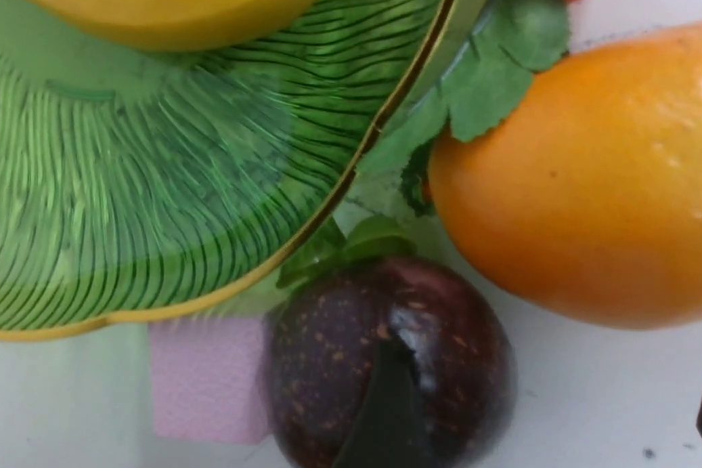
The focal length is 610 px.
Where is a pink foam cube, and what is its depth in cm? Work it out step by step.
Location: (208, 380)
Endpoints: (207, 318), (210, 440)
Span in pixels = √((210 - 207)² + (440 - 318)²) = 122 px
Real span ≈ 3.5 cm
Depth = focal length · real span / span in pixels = 610 · 3.5 / 122 = 17.5 cm
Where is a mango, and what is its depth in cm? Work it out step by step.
Location: (597, 183)
Endpoints: (590, 50), (590, 322)
Span in pixels = 322 - 50 = 272 px
Real span ≈ 5.8 cm
Depth = focal length · real span / span in pixels = 610 · 5.8 / 272 = 13.0 cm
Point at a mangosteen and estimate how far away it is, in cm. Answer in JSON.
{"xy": [332, 359], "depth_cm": 13.2}
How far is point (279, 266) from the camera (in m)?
0.165
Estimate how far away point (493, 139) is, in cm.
13.1
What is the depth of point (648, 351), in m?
0.170
